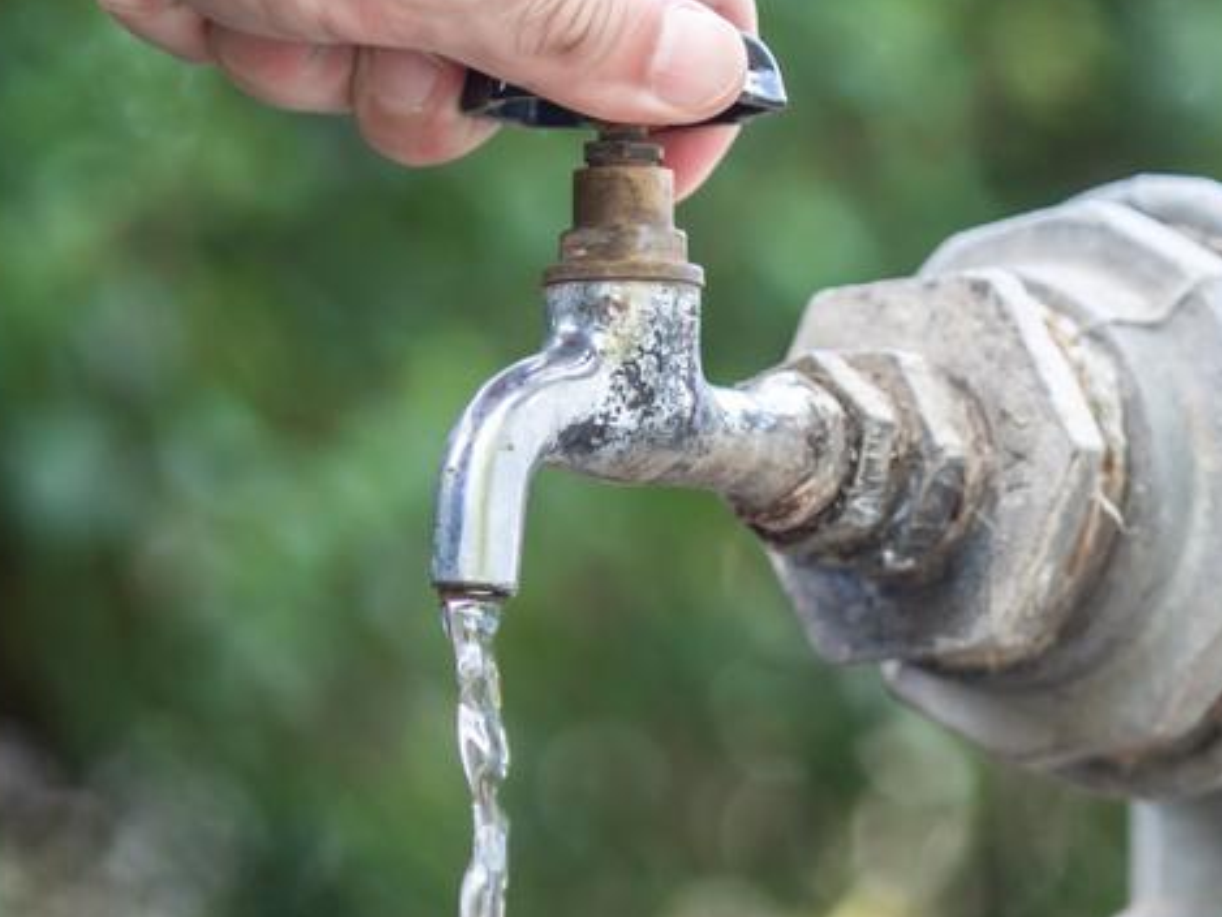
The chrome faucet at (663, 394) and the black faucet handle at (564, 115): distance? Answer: about 47 millimeters
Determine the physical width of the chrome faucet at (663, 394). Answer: about 93 millimeters
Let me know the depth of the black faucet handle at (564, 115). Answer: about 797 millimeters
